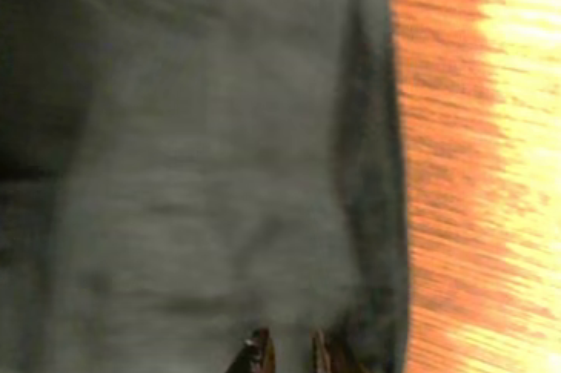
From the hand's current position, the black garment at (109, 111) is to the left.
The gripper's vertical error to the black garment at (109, 111), expressed in its own frame, is 2.4cm up.
Along the gripper's pointing direction, the black garment at (109, 111) lies ahead of the fingertips by 7.5cm.
